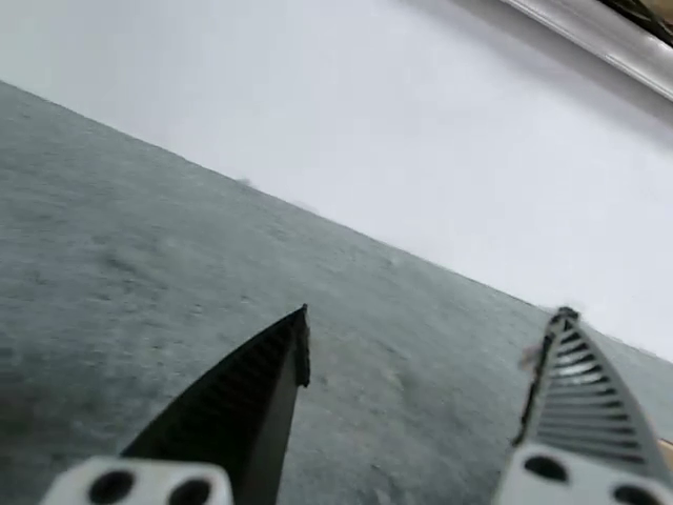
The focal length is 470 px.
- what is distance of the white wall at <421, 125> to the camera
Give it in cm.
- 42.2 centimetres
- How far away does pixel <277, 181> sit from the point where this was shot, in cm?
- 45.0 centimetres
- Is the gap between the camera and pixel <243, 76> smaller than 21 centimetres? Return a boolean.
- false
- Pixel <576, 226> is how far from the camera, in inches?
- 18.8 inches
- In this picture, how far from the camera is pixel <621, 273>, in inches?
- 20.0 inches
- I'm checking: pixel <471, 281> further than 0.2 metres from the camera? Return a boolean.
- true
